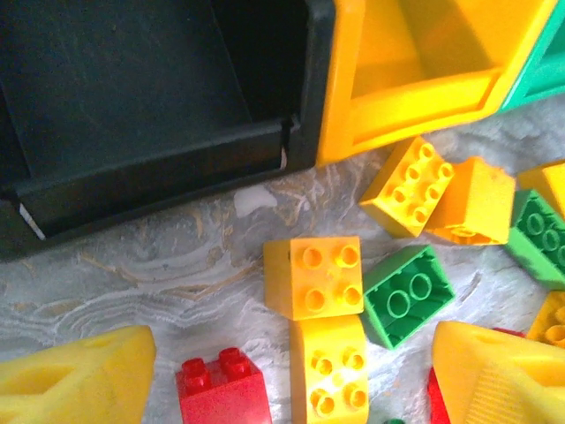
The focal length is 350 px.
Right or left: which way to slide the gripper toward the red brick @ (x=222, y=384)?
left
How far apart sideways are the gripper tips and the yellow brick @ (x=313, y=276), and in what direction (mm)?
right by 9
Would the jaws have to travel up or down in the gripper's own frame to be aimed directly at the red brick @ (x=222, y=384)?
down
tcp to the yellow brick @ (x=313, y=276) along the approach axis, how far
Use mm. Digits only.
45
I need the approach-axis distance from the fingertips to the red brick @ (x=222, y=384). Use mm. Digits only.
19
